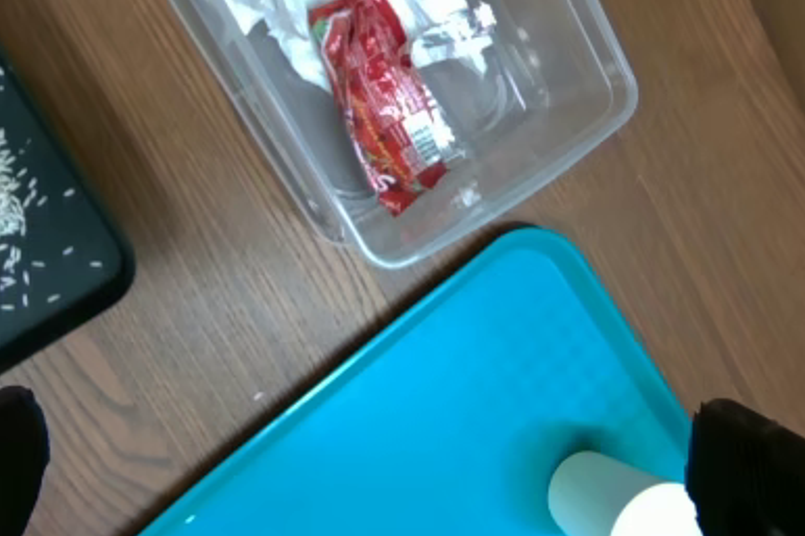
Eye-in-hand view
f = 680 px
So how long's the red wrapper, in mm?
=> Roughly 123 millimeters
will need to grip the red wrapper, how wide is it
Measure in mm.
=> Roughly 50 millimeters
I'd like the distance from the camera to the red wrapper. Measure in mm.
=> Roughly 397 millimeters
